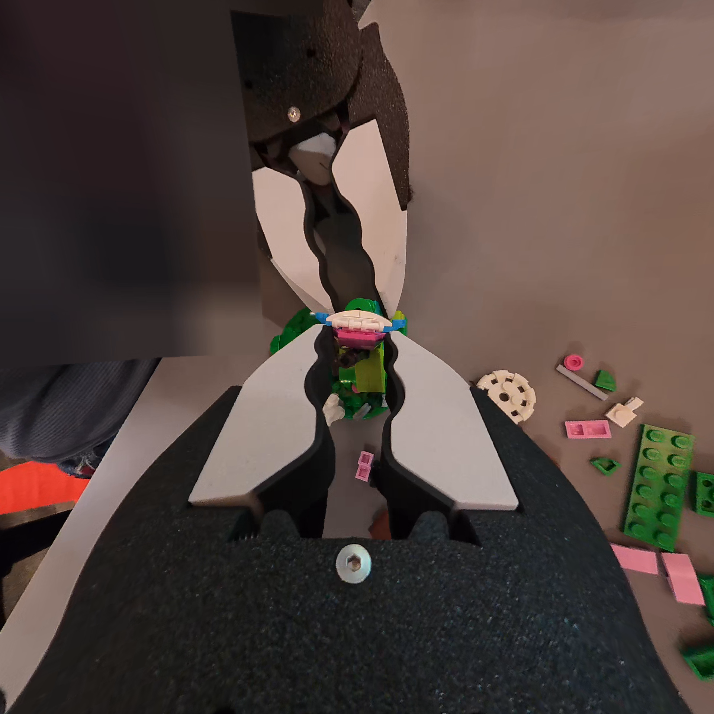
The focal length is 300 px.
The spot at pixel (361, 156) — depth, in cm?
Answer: 14
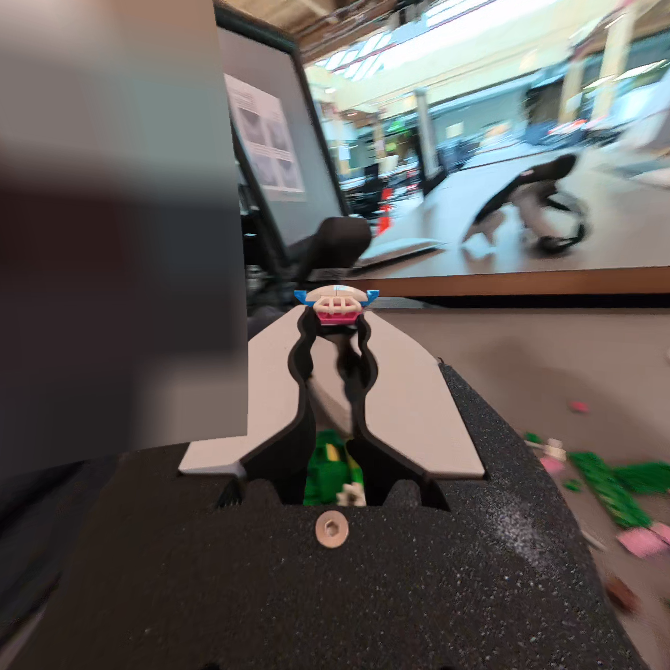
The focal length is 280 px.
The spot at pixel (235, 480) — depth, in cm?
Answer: 6
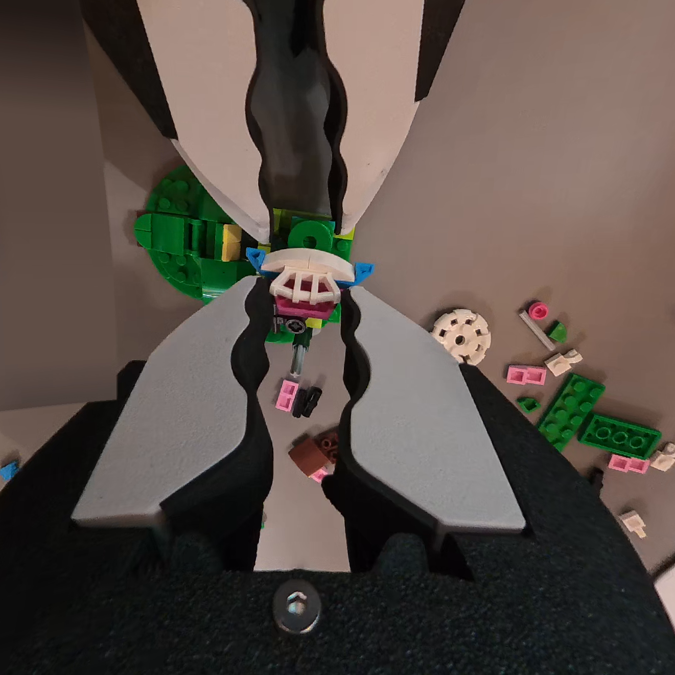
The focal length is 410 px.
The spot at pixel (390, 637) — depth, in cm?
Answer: 5
